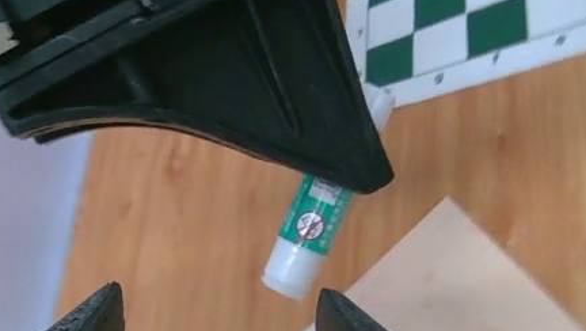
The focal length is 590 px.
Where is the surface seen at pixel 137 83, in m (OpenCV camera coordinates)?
(-0.044, -0.023, 0.165)

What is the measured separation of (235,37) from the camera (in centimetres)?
18.0

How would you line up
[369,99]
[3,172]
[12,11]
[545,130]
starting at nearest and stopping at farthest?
[12,11], [369,99], [545,130], [3,172]

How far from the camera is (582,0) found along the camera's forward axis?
0.374m

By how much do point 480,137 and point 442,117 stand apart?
0.031 meters

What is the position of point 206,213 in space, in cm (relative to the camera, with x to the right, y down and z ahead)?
(-7.4, 4.1, 49.6)

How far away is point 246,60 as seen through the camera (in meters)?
0.182

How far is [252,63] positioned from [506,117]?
235 mm

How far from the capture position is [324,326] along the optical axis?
134 mm

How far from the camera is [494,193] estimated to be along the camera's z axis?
355 mm

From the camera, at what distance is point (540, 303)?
0.314m

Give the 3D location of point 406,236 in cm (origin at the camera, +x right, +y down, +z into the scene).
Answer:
(7.0, 4.5, 37.5)

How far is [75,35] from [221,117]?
0.048 meters

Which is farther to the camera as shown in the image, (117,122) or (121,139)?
(121,139)

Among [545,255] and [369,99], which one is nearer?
[369,99]

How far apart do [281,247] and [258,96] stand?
53 mm

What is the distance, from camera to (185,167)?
0.537m

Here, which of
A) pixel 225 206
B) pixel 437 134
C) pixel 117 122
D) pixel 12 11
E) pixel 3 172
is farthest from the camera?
pixel 3 172

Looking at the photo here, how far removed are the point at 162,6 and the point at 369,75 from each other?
0.988ft

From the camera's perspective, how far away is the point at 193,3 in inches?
6.42

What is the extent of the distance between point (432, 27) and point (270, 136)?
0.922 ft

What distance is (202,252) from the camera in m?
0.479

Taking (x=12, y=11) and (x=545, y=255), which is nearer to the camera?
(x=12, y=11)
